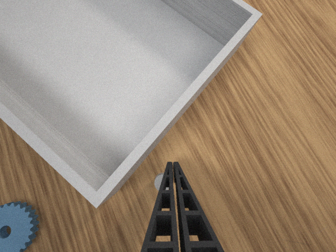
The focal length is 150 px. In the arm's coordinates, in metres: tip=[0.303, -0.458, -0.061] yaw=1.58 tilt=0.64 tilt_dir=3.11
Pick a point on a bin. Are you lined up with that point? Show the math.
Bin: pixel (109, 77)
Spot straight below the gripper: (171, 163)
Gap right in the picture ~ -0.079 m
Gap up in the picture ~ 0.105 m
Picture right, in the arm's axes = (cos(yaw), sin(yaw)) = (cos(1.58), sin(1.58)) = (-0.009, 1.000)
Picture up, in the arm's axes = (-sin(yaw), cos(yaw)) = (-1.000, -0.009)
Move = gap right * picture right + gap up * picture up = -0.079 * (-0.009, 1.000) + 0.105 * (-1.000, -0.009) = (-0.104, -0.080) m
Goal = tip + move = (0.303, -0.458) + (-0.104, -0.080) = (0.199, -0.538) m
Length of the move = sqrt((-0.104)**2 + (-0.080)**2) = 0.131 m
Lined up (within 0.02 m)? 0.131 >= 0.02, so no
